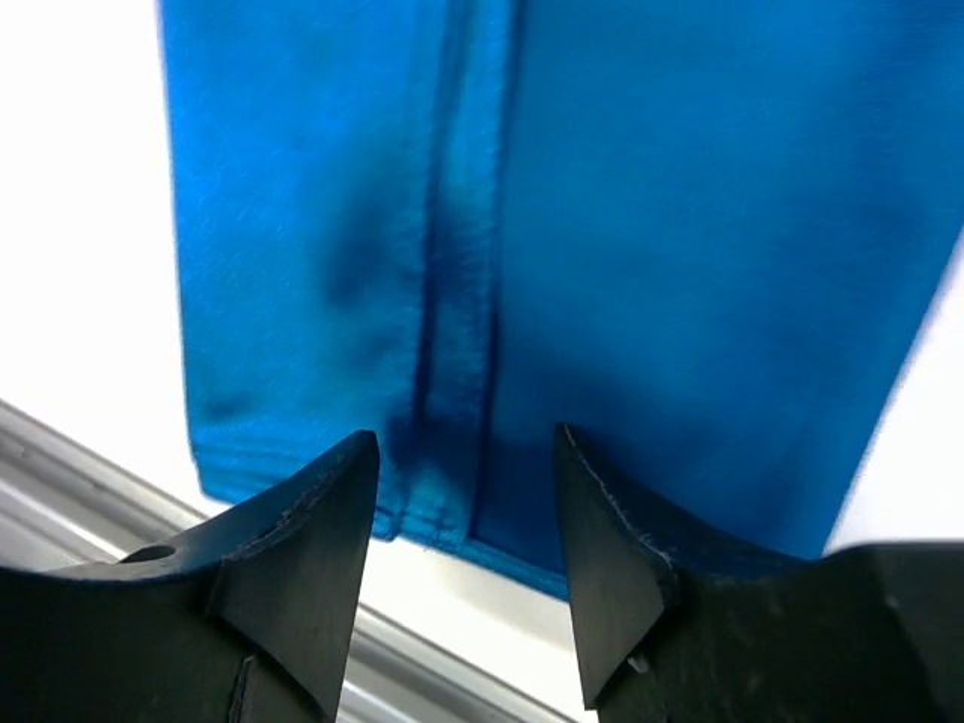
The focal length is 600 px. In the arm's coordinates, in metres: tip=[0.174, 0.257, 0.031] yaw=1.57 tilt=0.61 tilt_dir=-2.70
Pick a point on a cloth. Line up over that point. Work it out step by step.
Cloth: at (660, 226)
Going straight down, the gripper lands at: (469, 436)
Gap right in the picture ~ 0.043 m
Gap up in the picture ~ 0.053 m
Picture right, in the arm's axes = (cos(yaw), sin(yaw)) = (cos(1.57), sin(1.57)) = (0.001, 1.000)
Picture up, in the arm's axes = (-sin(yaw), cos(yaw)) = (-1.000, 0.001)
Move = gap right * picture right + gap up * picture up = 0.043 * (0.001, 1.000) + 0.053 * (-1.000, 0.001) = (-0.053, 0.043) m
Goal = tip + move = (0.174, 0.257) + (-0.053, 0.043) = (0.121, 0.300) m
Distance to move = sqrt((-0.053)**2 + 0.043**2) = 0.068 m
Lined up already (within 0.02 m)? 0.068 >= 0.02, so no
